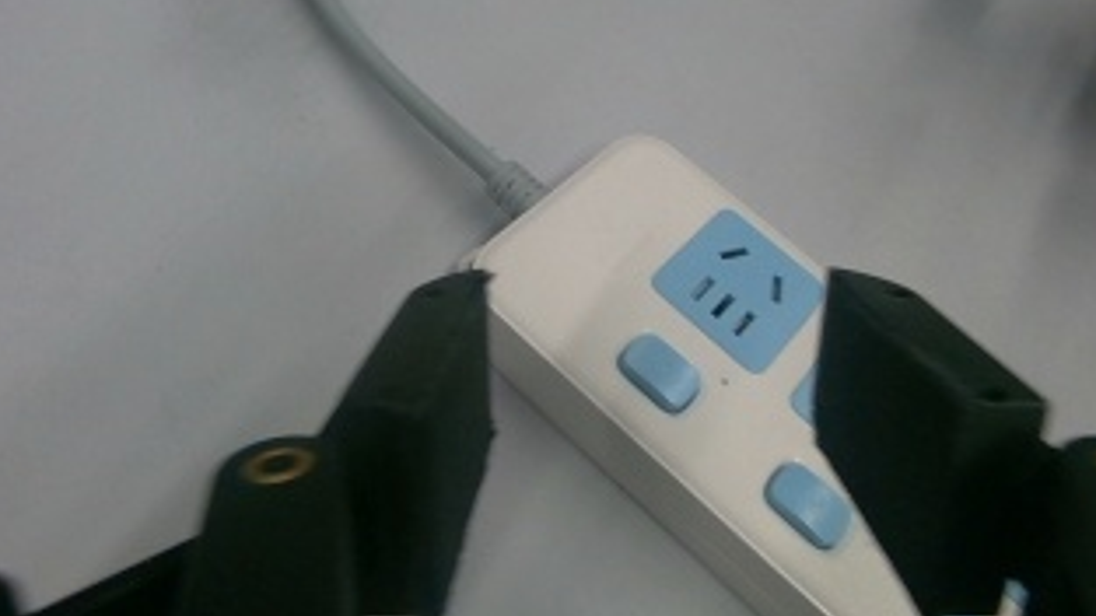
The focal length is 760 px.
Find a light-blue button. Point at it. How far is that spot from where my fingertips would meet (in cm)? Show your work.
Where the fingertips would meet: pixel (653, 330), depth: about 11.4 cm
Light-blue button: pixel (656, 369), depth: about 17.0 cm
Forward = object depth - fingertip depth = 17.0 - 11.4 = 5.6 cm
Right of the fingertips: about 0.6 cm
Down from the fingertips: about 1.2 cm
Distance = sqrt(forward^2 + right^2 + down^2) = sqrt(5.6^2 + 0.6^2 + 1.2^2) = 5.8 cm
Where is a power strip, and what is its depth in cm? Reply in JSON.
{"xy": [656, 299], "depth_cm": 18.1}
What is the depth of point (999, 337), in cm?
23.3
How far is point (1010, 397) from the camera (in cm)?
7.1
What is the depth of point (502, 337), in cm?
17.8
